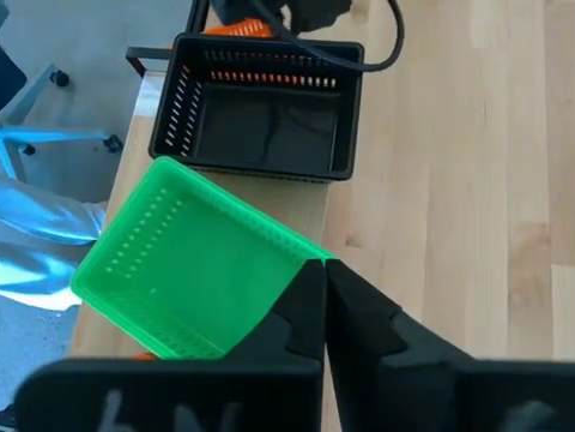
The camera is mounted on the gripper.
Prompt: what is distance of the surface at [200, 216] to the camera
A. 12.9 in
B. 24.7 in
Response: A.

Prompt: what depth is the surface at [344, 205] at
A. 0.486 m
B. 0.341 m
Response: A.

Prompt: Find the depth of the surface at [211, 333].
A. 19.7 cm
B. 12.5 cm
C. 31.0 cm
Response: C.

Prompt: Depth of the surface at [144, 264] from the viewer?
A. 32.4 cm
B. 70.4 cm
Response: A.

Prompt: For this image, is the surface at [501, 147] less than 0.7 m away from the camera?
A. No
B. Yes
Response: B.

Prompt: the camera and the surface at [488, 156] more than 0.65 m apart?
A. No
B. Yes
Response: A.

